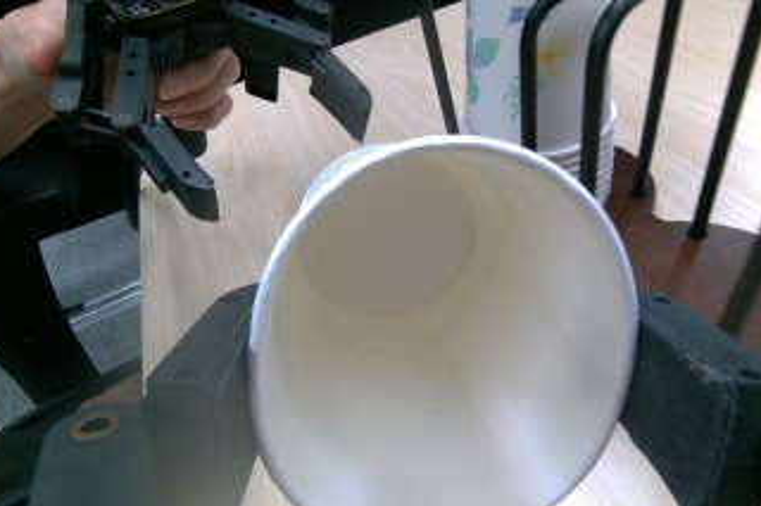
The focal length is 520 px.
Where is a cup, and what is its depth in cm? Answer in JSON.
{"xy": [445, 310], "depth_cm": 15.1}
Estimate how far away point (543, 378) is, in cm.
10.0
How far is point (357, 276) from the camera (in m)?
0.154
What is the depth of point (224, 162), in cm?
39.8
